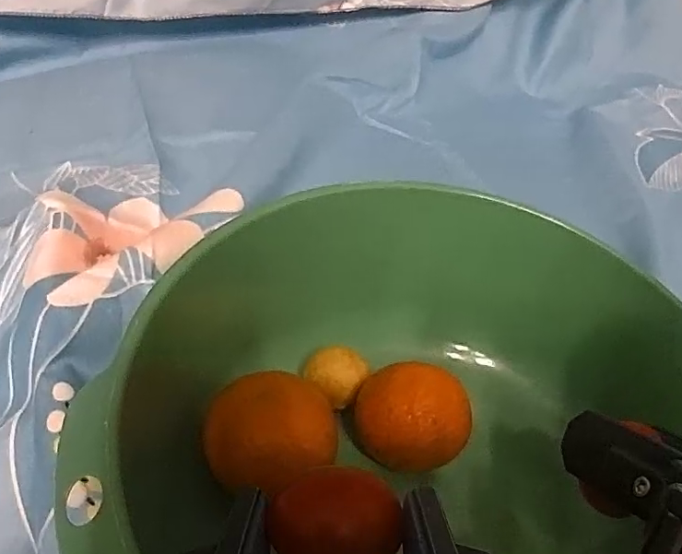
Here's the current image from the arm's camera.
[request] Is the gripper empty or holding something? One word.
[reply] Holding
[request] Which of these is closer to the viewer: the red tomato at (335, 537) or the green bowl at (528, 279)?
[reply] The red tomato, I think.
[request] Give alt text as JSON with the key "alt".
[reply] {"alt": "A robot gripper holds a round red item over a green basin with two orange fruits and a small yellow one, on a blue floral cloth."}
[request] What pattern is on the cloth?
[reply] The cloth has peach flowers and white line-drawn leaves and stems on it.
